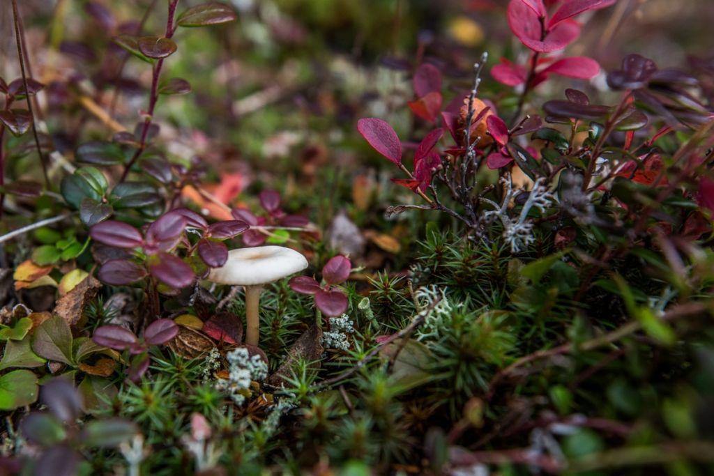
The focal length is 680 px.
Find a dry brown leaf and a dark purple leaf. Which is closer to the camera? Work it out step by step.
Dry brown leaf: at (77, 300), depth: about 20.0 cm
Dark purple leaf: at (116, 234), depth: about 16.7 cm
Depths: 16.7 < 20.0
Closer to the camera: dark purple leaf
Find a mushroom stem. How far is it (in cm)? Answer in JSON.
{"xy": [253, 314], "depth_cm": 18.6}
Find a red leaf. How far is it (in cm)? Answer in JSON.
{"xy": [574, 67], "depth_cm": 21.2}
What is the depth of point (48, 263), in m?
0.211
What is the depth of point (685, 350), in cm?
16.1
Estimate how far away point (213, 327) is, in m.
0.190
